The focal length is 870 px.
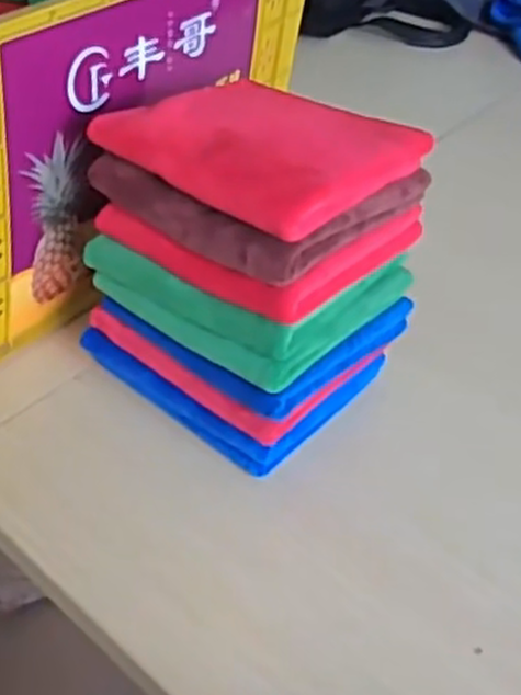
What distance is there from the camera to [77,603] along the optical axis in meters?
0.55

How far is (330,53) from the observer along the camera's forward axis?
1327 millimetres

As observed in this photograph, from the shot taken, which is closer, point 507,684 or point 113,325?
point 507,684

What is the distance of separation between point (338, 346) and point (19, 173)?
0.26 m

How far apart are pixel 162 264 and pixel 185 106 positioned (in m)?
0.11

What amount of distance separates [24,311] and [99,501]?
0.591 ft

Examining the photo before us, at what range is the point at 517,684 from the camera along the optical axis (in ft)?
1.87

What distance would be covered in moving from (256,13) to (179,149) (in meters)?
0.28

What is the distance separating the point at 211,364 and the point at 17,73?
0.776 feet

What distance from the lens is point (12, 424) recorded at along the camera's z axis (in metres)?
0.66

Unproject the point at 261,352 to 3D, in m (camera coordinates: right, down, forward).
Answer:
(-0.001, 0.002, 0.566)

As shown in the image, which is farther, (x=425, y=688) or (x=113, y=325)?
(x=113, y=325)

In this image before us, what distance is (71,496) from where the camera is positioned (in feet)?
2.06

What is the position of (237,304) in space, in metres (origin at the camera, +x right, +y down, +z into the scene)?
(-0.016, -0.029, 0.567)

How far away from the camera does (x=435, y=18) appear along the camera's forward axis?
1498mm

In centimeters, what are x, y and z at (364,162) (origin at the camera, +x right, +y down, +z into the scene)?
(6.4, -11.9, 56.5)

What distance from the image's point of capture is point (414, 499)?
66.0 cm

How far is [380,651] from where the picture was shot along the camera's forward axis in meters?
0.58

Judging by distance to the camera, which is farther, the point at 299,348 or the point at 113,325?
the point at 113,325

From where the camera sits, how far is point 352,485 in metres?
0.67

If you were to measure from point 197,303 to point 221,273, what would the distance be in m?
0.03
